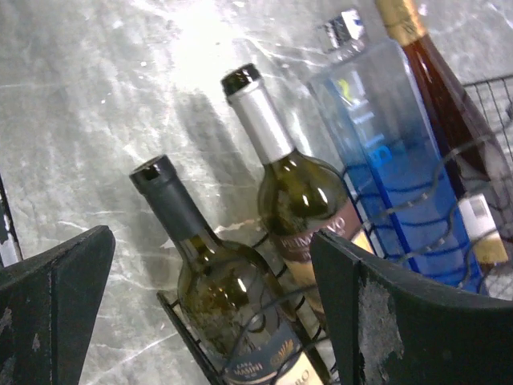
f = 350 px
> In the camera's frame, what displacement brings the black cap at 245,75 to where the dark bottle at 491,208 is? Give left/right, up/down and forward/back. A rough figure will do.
right 0.24 meters / down 0.10 meters / forward 0.09 meters
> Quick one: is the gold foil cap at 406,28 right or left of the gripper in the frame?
right
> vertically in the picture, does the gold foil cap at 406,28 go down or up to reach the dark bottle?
down
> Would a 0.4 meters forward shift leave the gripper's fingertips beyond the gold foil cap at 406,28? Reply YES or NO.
YES
